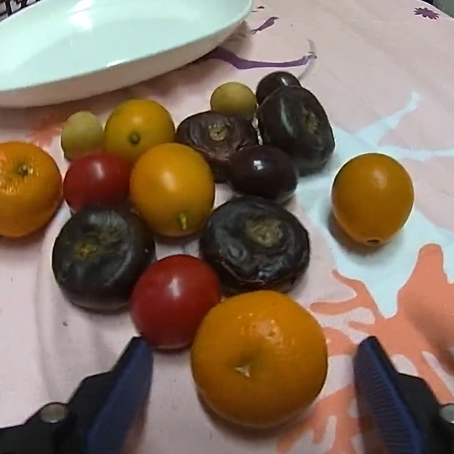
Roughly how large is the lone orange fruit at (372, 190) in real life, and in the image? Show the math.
Actual size ≈ 3.9 cm
Edge pixels: (372, 153), (372, 248)
Size in pixels = 248 - 153 = 95 px
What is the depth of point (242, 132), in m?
0.165
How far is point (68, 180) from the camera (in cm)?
13.7
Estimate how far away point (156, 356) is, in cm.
12.0
